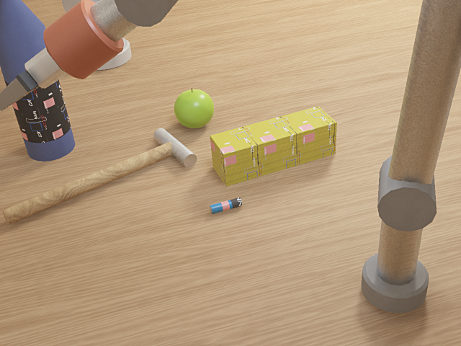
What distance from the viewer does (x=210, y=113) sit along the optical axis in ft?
3.685

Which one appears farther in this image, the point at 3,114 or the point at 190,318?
the point at 3,114

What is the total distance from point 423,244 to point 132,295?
0.415 metres

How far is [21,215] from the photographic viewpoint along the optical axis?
944 mm

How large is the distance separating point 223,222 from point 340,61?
1.933ft

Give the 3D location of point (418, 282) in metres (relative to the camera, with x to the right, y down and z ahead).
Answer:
(0.236, 0.137, 0.751)

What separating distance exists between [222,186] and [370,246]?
26.9 cm

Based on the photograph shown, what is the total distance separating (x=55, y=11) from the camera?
67.42 inches

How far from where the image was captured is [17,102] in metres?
1.024

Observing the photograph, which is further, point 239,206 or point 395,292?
point 239,206

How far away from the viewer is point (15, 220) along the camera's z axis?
942 mm

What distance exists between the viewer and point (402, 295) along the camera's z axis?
73.7 centimetres

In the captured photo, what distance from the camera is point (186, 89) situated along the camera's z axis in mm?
1281

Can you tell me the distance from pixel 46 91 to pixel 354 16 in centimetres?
86.5

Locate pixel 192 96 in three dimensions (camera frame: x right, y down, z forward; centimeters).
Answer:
(-7.0, -14.1, 110.9)

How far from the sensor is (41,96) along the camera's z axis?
1.019 m

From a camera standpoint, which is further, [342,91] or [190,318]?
[342,91]
